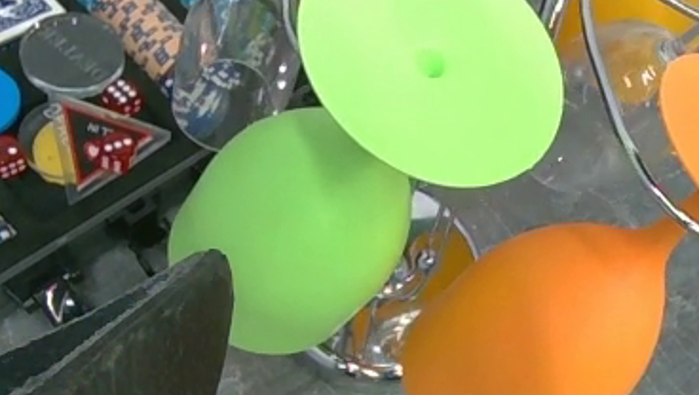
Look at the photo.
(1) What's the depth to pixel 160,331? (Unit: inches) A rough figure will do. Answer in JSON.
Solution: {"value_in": 5}
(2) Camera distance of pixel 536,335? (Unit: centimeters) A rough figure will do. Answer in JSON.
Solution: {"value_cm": 28}
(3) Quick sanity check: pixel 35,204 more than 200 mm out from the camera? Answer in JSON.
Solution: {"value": true}
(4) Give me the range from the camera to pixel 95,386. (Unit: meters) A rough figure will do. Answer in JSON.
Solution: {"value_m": 0.10}
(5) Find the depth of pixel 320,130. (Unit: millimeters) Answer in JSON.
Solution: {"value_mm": 263}
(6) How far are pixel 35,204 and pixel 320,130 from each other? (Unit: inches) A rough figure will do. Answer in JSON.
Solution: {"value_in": 11}
